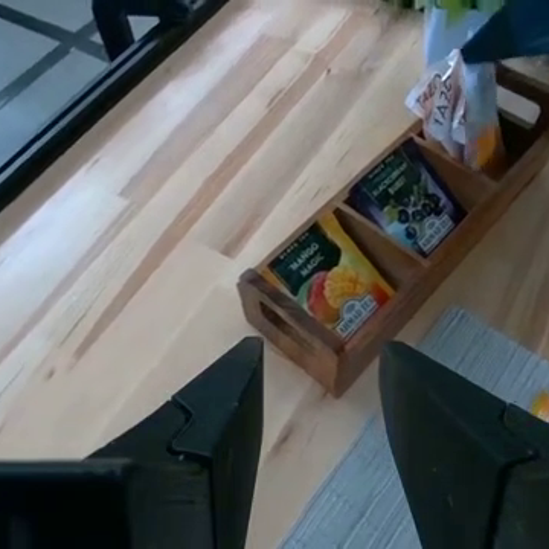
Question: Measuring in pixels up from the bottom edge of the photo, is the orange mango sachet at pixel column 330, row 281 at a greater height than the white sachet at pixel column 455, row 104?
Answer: No

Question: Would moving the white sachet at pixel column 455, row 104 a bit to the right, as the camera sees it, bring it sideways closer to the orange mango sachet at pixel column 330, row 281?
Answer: No

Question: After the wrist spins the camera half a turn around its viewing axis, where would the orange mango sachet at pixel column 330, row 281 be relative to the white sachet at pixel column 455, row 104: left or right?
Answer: Right

